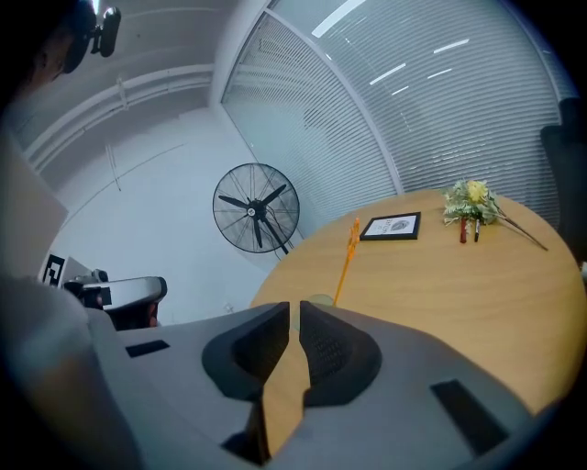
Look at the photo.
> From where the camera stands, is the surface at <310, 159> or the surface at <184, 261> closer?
The surface at <310, 159>
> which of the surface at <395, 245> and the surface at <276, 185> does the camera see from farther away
The surface at <276, 185>
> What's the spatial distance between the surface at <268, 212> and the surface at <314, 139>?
28.2 inches
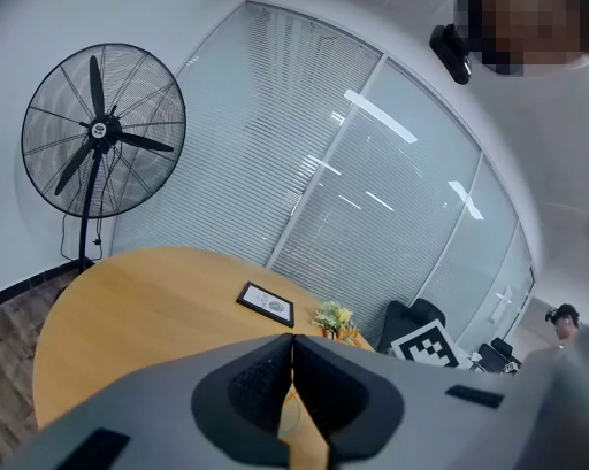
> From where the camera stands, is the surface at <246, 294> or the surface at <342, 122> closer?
The surface at <246, 294>
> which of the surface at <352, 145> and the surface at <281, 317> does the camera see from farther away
The surface at <352, 145>
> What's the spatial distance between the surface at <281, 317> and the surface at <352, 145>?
37.9 inches
